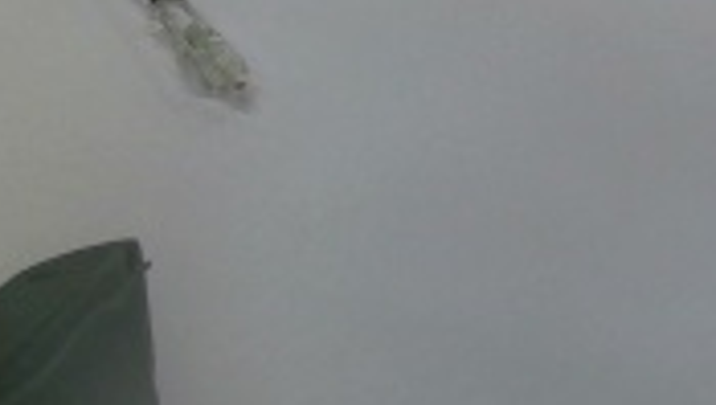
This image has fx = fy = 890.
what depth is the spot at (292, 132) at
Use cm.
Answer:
Approximately 25.0 cm
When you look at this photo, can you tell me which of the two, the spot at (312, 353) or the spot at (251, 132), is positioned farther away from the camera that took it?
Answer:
The spot at (251, 132)
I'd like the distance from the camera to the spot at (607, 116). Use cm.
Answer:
Approximately 24.3 cm
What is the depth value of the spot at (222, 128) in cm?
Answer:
Approximately 25.4 cm
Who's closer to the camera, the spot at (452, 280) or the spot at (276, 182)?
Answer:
The spot at (452, 280)
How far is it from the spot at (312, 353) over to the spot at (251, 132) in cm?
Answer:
Approximately 8.4 cm
